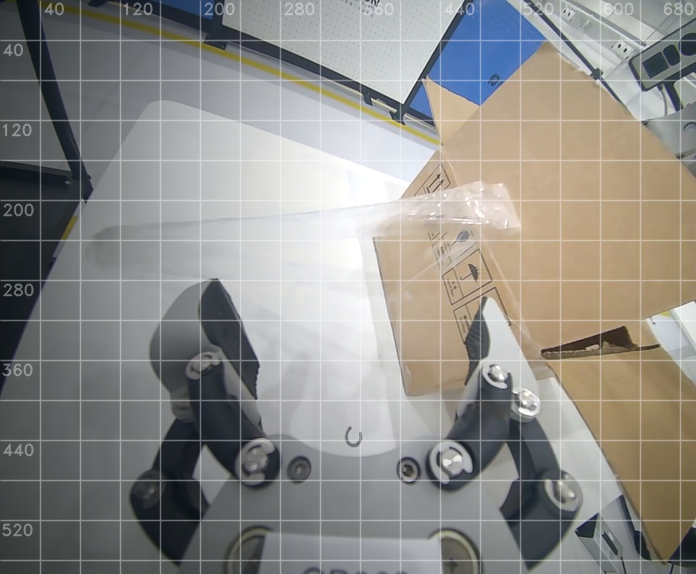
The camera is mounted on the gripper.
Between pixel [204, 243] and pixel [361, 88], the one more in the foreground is pixel [204, 243].
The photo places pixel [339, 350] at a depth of 292 millimeters.
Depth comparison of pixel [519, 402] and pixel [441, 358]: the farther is pixel [441, 358].
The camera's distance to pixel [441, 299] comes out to 268 millimeters.
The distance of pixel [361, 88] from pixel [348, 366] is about 2515 millimeters.
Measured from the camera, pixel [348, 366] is 286 millimeters away.
